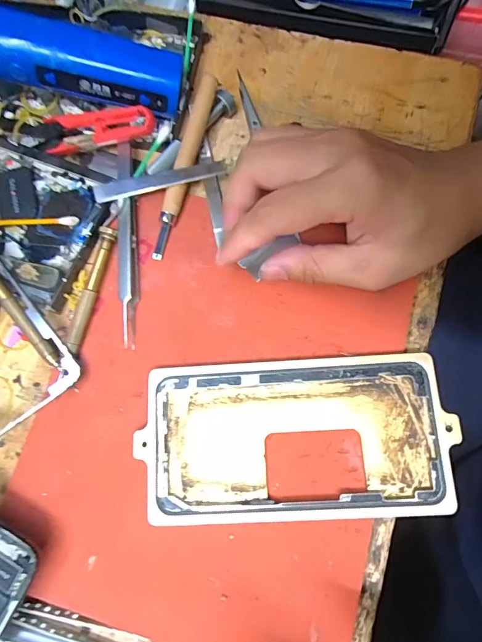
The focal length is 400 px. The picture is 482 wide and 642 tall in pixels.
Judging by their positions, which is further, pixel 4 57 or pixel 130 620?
pixel 4 57

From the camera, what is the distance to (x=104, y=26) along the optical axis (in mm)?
305

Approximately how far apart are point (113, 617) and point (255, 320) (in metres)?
0.18

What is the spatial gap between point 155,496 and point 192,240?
0.16 meters

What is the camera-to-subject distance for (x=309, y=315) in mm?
249

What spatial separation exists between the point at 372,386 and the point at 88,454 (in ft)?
0.56

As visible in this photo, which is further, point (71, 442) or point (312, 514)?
point (71, 442)

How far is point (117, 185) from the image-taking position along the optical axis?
25.6cm

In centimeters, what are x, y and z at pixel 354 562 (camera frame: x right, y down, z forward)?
(6.1, 12.9, 21.6)

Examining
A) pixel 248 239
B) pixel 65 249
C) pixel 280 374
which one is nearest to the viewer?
pixel 248 239

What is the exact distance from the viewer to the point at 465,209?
0.683 ft

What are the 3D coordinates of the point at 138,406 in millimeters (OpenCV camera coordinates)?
(-61, 51, 242)

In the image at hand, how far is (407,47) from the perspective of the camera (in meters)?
0.29

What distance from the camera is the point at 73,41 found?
0.25 m

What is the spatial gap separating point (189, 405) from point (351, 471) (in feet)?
0.32

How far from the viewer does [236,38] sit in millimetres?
305

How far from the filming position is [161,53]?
261 millimetres

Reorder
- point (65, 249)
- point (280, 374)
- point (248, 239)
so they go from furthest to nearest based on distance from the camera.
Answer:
point (65, 249), point (280, 374), point (248, 239)

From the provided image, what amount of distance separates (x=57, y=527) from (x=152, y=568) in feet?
0.19

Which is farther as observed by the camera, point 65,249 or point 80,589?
point 65,249

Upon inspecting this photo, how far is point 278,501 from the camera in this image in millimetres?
222

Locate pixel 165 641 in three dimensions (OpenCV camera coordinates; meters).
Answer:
(-0.040, 0.168, 0.212)

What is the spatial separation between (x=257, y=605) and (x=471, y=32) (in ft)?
1.46
